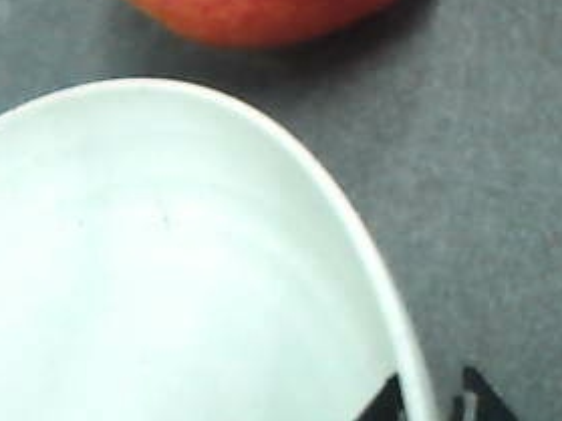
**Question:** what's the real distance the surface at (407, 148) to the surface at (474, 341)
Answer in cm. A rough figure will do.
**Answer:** Roughly 4cm in a straight line.

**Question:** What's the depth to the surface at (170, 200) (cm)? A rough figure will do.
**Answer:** Looks like 18cm.

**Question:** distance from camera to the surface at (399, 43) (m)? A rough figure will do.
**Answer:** Approximately 0.20m.

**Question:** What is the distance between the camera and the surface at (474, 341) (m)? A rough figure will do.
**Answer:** 0.17m.

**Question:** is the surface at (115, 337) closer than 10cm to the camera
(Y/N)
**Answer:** N

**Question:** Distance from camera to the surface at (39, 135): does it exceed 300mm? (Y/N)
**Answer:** N

